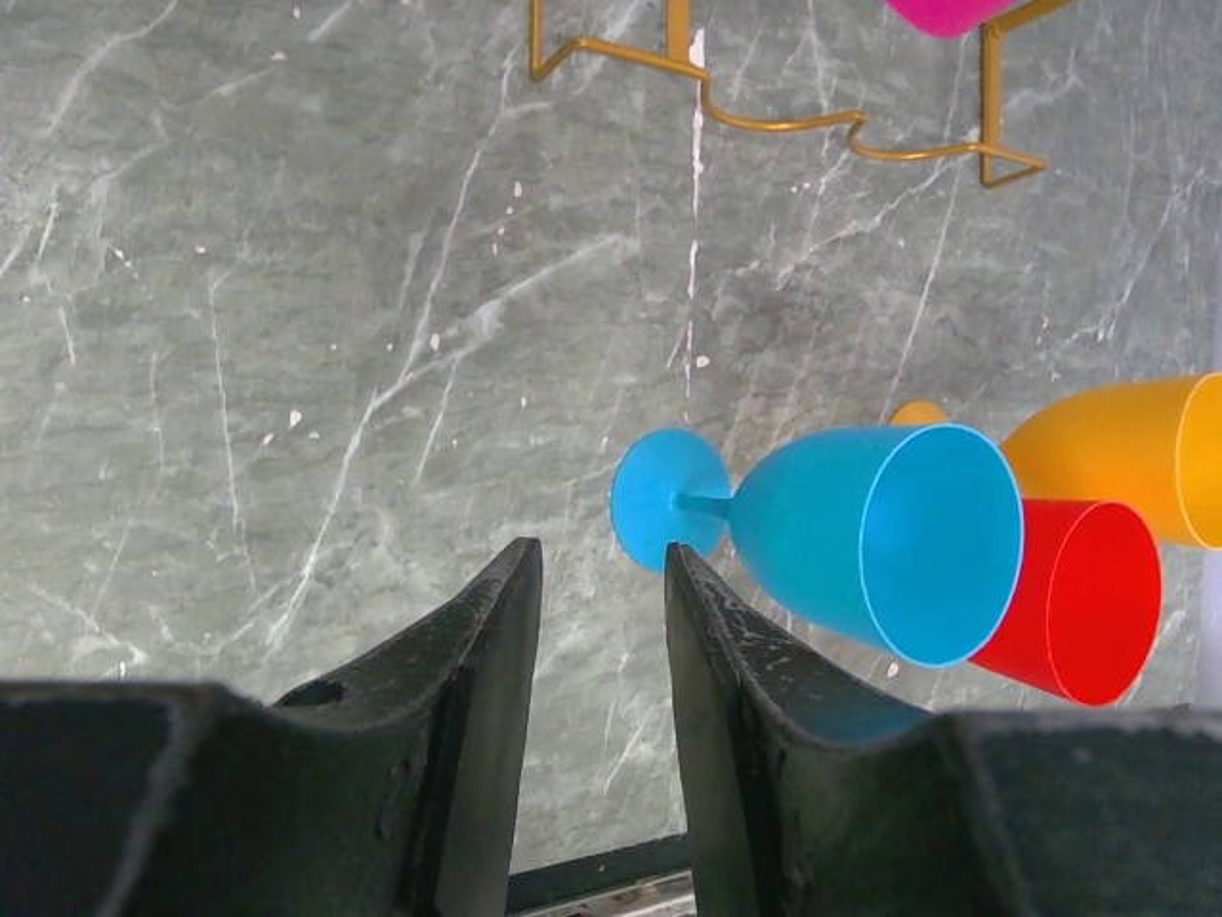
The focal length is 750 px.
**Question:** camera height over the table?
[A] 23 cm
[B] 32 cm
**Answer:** B

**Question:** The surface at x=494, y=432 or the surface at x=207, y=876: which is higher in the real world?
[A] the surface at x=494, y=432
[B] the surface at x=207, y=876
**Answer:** B

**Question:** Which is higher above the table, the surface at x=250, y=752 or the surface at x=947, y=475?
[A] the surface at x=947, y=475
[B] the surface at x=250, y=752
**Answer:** B

